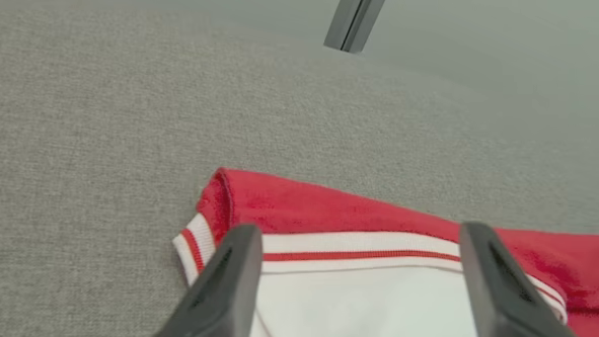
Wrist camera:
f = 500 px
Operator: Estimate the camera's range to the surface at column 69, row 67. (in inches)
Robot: Estimated at 11.2 inches.
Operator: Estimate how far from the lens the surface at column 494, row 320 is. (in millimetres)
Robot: 75 millimetres.
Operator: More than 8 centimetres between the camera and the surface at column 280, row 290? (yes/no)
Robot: yes
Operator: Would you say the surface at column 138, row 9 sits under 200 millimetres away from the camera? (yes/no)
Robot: no
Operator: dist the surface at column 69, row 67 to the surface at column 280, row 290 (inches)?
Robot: It comes to 6.8 inches.
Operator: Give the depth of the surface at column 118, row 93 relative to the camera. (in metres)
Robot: I'd estimate 0.279 metres.
